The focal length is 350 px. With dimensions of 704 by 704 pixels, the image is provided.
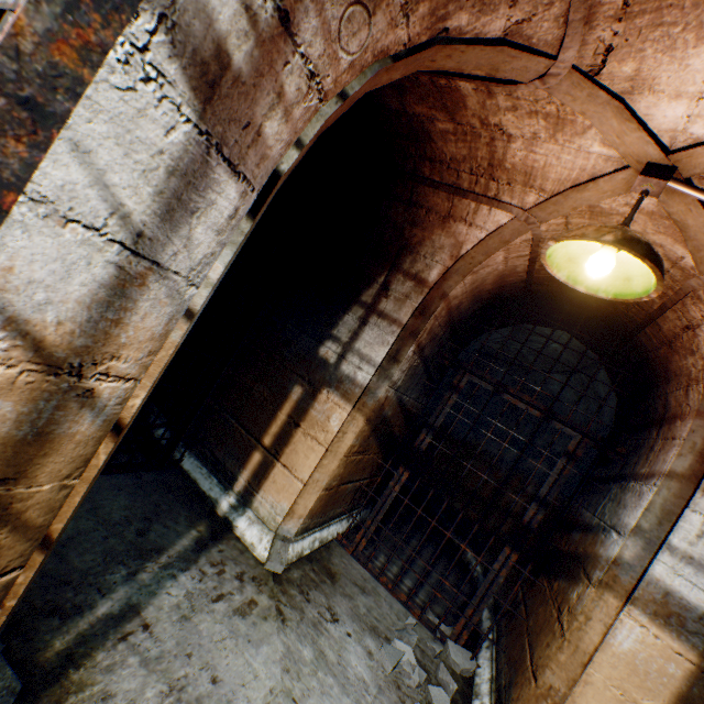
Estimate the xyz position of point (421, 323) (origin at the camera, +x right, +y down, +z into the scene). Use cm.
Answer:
(54, -22, 274)

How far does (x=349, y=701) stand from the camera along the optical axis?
199cm

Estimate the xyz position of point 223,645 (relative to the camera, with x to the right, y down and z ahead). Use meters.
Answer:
(-0.68, 1.56, 1.87)

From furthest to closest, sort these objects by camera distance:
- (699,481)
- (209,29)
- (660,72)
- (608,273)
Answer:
(699,481) > (608,273) > (660,72) > (209,29)

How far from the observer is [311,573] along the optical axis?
9.27 ft

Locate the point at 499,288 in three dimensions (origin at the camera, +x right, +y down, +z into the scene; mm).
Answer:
(1282, -548, 3051)

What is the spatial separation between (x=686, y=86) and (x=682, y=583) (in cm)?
227

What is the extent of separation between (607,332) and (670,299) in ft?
3.52

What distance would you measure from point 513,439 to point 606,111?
521 cm

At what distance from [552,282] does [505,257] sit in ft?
2.06

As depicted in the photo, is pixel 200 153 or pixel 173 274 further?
pixel 173 274

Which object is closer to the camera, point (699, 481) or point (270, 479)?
point (699, 481)

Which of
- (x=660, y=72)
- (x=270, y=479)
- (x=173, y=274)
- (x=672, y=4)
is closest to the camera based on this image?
(x=173, y=274)

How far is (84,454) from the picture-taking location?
102 cm

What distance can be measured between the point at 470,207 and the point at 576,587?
255 cm

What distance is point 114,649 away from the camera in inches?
61.6

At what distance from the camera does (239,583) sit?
2309 mm

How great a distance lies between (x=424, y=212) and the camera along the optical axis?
2598mm

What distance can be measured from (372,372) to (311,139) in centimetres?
188

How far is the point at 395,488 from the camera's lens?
3.41 m

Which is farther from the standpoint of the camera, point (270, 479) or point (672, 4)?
point (270, 479)

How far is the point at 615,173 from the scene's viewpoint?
166 cm

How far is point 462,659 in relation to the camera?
9.20 ft
